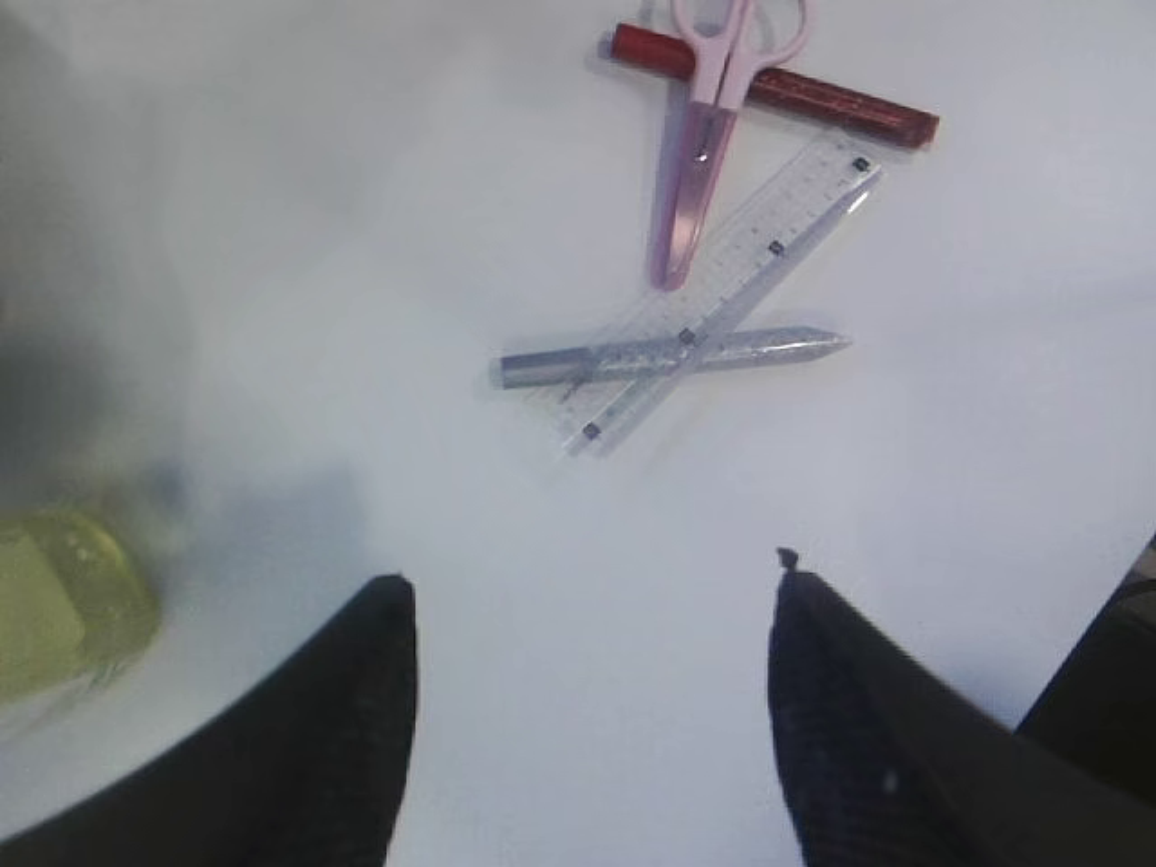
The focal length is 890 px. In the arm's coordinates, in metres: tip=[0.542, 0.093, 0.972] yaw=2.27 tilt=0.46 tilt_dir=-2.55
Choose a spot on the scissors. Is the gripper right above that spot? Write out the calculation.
Scissors: at (728, 62)
Spot straight below the gripper: (557, 540)
Error right in the image ≈ 0.061 m
Error up in the image ≈ 0.178 m
Image right, in the arm's axes = (cos(yaw), sin(yaw)) = (cos(2.27), sin(2.27)) = (-0.644, 0.765)
Image up, in the arm's axes = (-sin(yaw), cos(yaw)) = (-0.765, -0.644)
Move = error right · image right + error up · image up = 0.061 · (-0.644, 0.765) + 0.178 · (-0.765, -0.644) = (-0.175, -0.068) m
Target = tip + move = (0.542, 0.093) + (-0.175, -0.068) = (0.367, 0.025) m
Distance to move = √((-0.175)² + (-0.068)²) = 0.188 m
Lined up (within 0.02 m)? 0.188 ≥ 0.02, so no
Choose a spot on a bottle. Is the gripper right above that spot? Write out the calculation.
Bottle: at (78, 605)
Spot straight below the gripper: (557, 540)
Error right in the image ≈ -0.141 m
Error up in the image ≈ -0.016 m
Image right, in the arm's axes = (cos(yaw), sin(yaw)) = (cos(2.27), sin(2.27)) = (-0.644, 0.765)
Image up, in the arm's axes = (-sin(yaw), cos(yaw)) = (-0.765, -0.644)
Move = error right · image right + error up · image up = -0.141 · (-0.644, 0.765) + (-0.016) · (-0.765, -0.644) = (0.103, -0.098) m
Target = tip + move = (0.542, 0.093) + (0.103, -0.098) = (0.645, -0.005) m
Distance to move = √(0.103² + (-0.098)²) = 0.142 m
Lined up (within 0.02 m)? 0.142 ≥ 0.02, so no
